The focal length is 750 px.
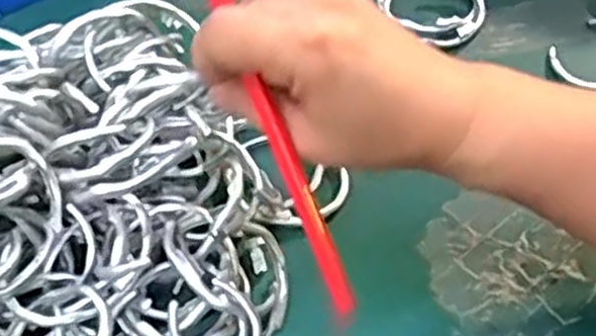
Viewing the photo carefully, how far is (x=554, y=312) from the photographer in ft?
1.17

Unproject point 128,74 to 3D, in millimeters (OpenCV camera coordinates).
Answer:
(-87, -48, 392)

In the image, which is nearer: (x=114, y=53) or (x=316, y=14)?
(x=316, y=14)

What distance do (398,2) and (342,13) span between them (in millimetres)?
214

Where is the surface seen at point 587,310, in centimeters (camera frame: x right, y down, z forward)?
(13.8, 6.8, 35.6)

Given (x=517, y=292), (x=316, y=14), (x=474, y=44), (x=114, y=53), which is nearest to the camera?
(x=316, y=14)

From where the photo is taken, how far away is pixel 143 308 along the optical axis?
35.9cm

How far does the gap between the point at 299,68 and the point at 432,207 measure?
0.484 ft

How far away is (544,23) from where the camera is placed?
0.47 m

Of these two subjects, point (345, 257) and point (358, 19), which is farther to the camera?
point (345, 257)

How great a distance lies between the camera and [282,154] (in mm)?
311

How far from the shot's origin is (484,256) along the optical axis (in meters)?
0.38

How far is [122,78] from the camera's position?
0.39 meters

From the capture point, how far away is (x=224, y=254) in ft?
1.18

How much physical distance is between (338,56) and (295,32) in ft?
0.06

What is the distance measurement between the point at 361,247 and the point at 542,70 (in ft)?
0.55

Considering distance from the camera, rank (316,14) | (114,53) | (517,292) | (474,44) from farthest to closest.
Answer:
(474,44), (114,53), (517,292), (316,14)

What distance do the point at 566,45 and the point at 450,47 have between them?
0.242 feet

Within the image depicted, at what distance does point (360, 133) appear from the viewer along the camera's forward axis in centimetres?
29.3

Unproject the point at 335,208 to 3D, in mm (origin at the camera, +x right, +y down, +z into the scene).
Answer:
(20, 21, 393)

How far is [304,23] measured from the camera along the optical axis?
0.28 meters

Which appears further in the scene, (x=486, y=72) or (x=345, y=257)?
(x=345, y=257)
